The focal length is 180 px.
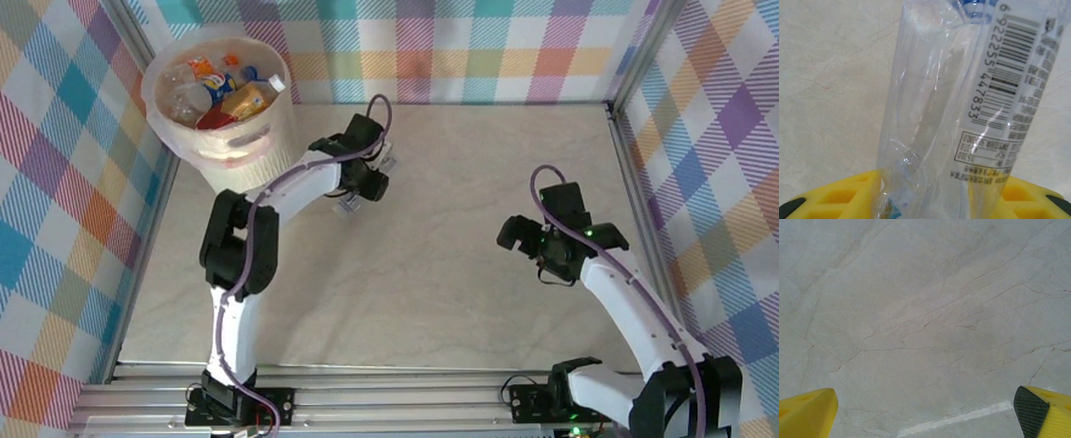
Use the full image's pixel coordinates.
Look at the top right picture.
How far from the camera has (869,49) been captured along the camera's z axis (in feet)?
0.528

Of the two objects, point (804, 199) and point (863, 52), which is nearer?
point (804, 199)

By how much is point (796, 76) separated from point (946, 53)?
0.141m

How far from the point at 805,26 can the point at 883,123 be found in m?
0.118

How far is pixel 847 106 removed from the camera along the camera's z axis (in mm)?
162

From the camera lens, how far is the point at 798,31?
0.167m

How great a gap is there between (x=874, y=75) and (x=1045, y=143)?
0.158 meters

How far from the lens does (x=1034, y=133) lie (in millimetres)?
149

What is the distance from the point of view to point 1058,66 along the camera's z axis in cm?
14.8

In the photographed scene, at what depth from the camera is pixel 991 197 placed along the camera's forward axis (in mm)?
63

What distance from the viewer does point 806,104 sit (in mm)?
165

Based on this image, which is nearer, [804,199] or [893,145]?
[804,199]

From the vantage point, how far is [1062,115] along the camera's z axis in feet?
0.482

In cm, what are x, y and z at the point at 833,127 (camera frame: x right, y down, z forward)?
(-8.1, 1.6, 16.3)

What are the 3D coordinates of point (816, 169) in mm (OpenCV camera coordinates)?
(-98, 55, 164)

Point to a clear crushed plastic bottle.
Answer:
(961, 91)
